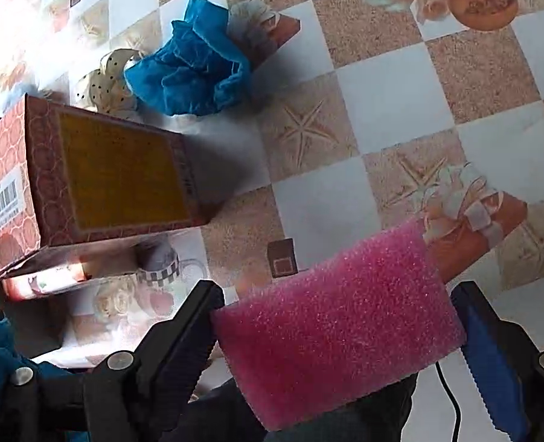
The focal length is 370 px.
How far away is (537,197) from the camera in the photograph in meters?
0.193

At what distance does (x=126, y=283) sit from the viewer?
12.40 inches

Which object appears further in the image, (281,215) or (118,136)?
(281,215)

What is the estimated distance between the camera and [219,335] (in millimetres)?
107

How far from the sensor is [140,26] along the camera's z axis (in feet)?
0.980

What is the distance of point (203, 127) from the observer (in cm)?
27.9

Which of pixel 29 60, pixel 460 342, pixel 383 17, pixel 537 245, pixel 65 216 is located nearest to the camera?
pixel 460 342

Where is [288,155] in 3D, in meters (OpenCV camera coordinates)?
(0.011, -0.045, 0.256)

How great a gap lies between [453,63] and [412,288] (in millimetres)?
186

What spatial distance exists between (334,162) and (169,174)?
0.380 ft

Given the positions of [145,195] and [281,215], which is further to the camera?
[281,215]

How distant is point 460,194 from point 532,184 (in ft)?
0.164

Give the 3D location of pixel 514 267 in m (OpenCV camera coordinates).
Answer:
(0.153, 0.033, 0.201)

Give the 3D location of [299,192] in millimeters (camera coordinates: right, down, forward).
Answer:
(19, -20, 254)

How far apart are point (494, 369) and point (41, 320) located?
423 millimetres

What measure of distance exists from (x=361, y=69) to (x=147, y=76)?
149 mm

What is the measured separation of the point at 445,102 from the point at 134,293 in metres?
0.291

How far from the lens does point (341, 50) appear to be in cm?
23.7

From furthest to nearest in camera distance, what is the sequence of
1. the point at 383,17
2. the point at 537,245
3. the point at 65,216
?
1. the point at 383,17
2. the point at 537,245
3. the point at 65,216

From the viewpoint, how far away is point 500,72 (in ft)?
0.649

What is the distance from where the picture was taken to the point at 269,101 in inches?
10.17

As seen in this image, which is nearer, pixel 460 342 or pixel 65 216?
pixel 460 342

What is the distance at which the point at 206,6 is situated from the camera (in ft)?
0.768
